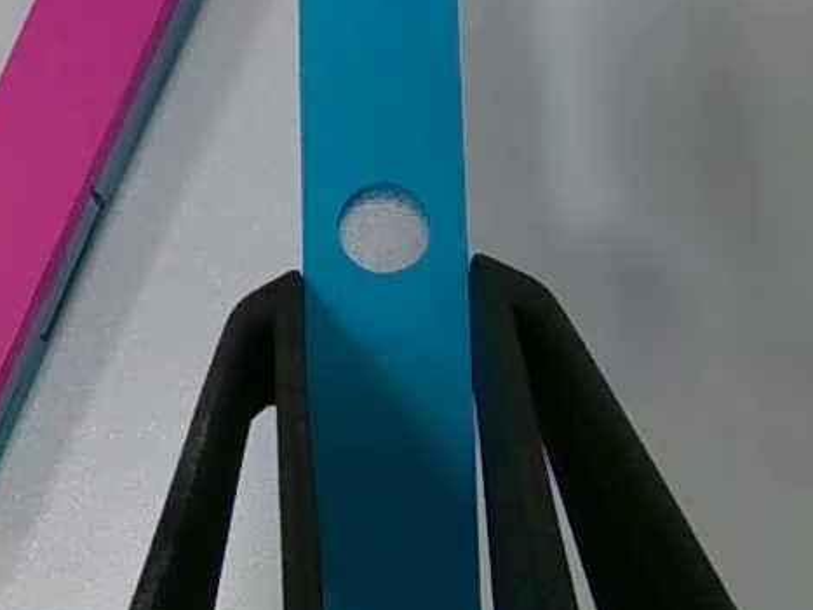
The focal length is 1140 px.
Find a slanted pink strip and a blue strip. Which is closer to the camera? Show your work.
Slanted pink strip: pixel (30, 185), depth ~ 16.9 cm
Blue strip: pixel (378, 65), depth ~ 13.0 cm
Compare the depths: 13.0 < 16.9
Answer: blue strip
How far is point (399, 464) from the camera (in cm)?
12.3
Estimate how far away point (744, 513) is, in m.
0.160
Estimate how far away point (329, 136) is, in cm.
12.9
